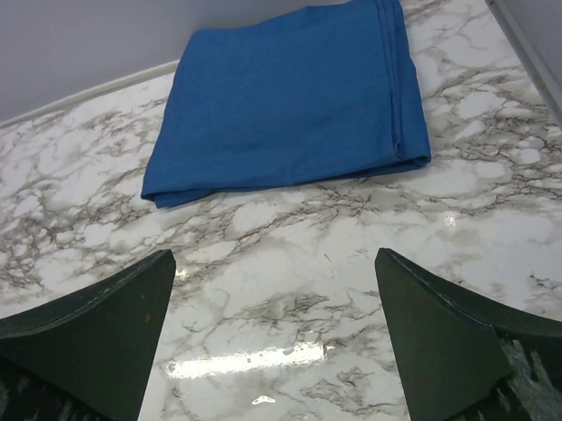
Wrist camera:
1. Is the spot at x=294, y=249 farther from the camera than the spot at x=497, y=392?
Yes.
2. How far does the camera sit from the spot at x=289, y=141? [centimetres] Digits only.
47.7
3. closer to camera: the spot at x=490, y=260 or the spot at x=393, y=53?
spot at x=490, y=260
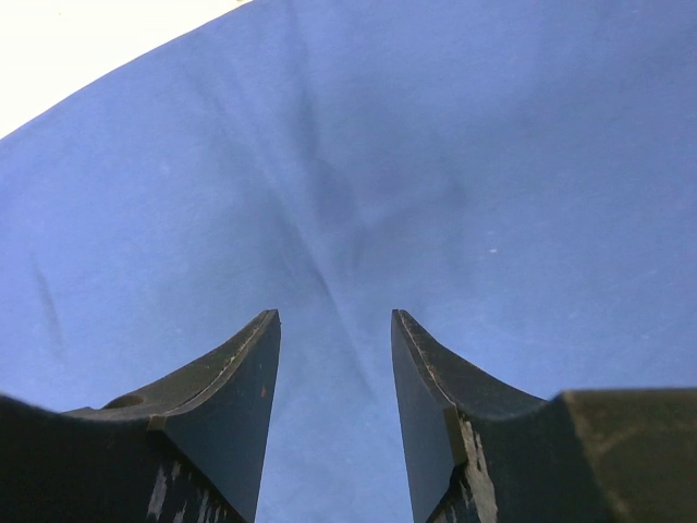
4. Is the spot at x=586, y=138 farther from the camera than the spot at x=34, y=314?
No.
5. How far does the camera sit from the spot at x=417, y=246? [centimetres] Digits only.
20.7
6. closer to camera: the spot at x=144, y=289 or the spot at x=663, y=24?
spot at x=663, y=24
